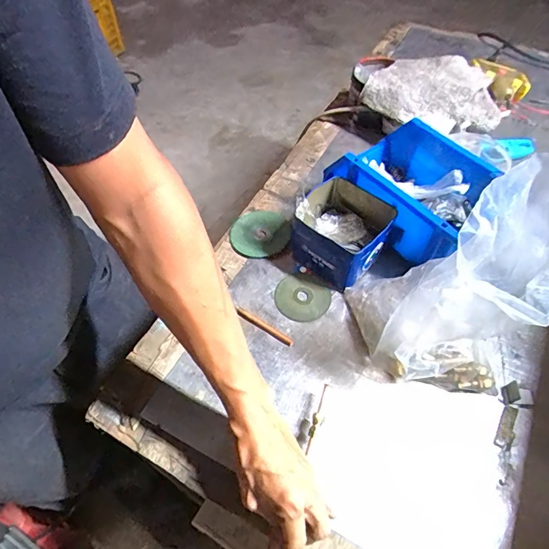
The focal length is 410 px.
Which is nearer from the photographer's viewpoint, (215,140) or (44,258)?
(44,258)

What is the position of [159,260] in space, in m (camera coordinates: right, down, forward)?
(-0.091, -0.011, 0.321)

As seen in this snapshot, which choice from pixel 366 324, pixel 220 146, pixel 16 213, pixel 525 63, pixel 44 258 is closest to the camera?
pixel 16 213

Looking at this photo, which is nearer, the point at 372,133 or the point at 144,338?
the point at 144,338

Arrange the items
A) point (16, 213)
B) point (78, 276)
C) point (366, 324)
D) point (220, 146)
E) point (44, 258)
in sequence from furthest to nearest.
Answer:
point (220, 146) → point (366, 324) → point (78, 276) → point (44, 258) → point (16, 213)

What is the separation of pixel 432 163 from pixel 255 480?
0.52 metres

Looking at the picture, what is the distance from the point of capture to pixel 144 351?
1.790ft

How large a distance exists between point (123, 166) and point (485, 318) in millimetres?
345

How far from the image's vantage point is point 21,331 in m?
0.35

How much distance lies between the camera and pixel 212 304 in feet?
1.15

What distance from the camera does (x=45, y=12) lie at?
209mm

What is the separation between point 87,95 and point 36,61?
0.03 metres

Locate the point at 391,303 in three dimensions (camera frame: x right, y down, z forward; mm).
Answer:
(151, 38, 529)

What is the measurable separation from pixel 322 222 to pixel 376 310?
16.8cm

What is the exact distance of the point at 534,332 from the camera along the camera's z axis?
1.820ft

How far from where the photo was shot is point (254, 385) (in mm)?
389

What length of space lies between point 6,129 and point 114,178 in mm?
66

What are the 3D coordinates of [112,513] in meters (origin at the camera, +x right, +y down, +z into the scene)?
(-0.410, 0.603, 1.032)

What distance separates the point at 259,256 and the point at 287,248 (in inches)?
1.72

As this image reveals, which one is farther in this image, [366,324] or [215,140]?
[215,140]

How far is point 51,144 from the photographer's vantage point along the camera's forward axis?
0.25 meters

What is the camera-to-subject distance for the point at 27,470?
0.54 m

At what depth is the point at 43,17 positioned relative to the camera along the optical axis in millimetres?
209
